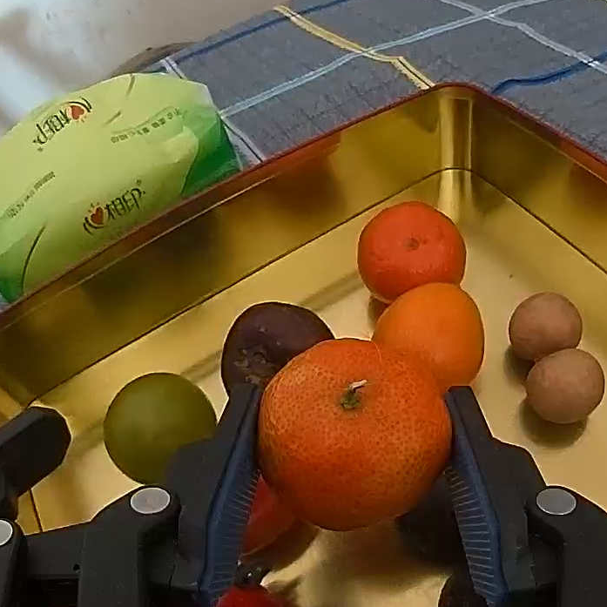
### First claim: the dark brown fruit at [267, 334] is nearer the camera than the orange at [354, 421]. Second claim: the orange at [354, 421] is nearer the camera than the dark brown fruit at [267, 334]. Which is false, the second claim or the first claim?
The first claim

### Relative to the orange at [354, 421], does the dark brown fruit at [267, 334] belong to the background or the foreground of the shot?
The background

